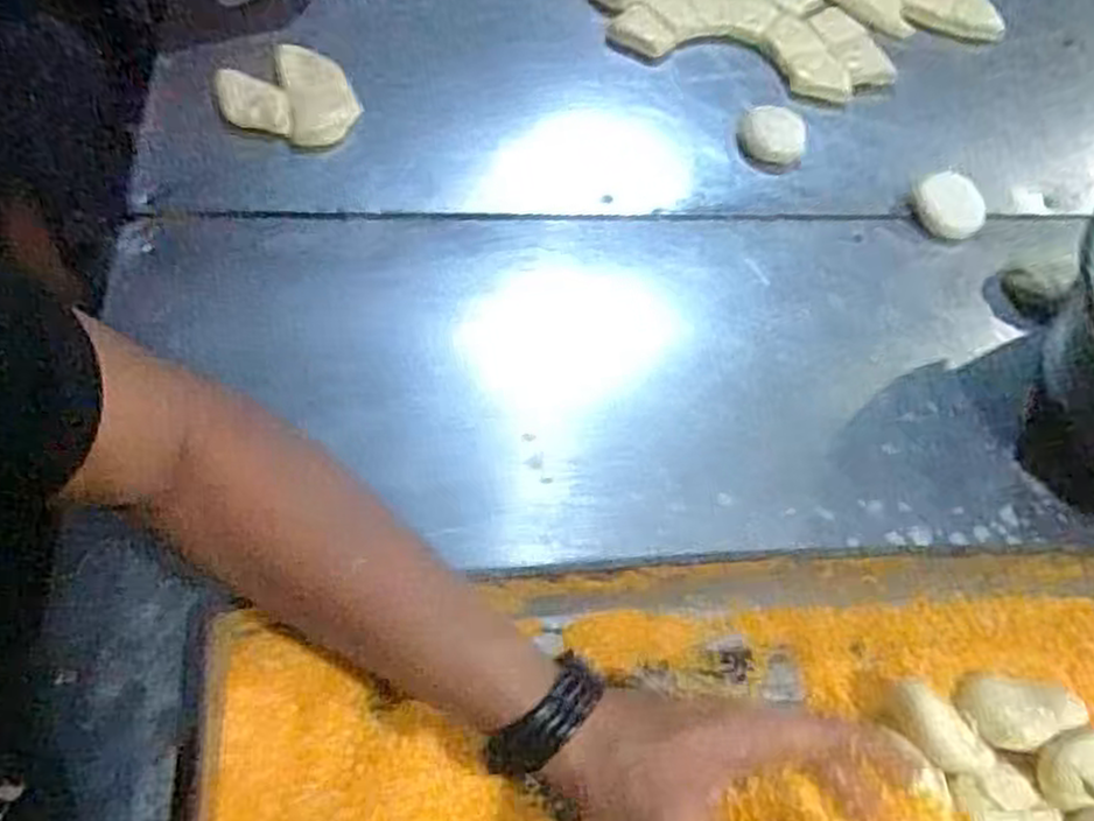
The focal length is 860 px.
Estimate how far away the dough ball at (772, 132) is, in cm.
79.6
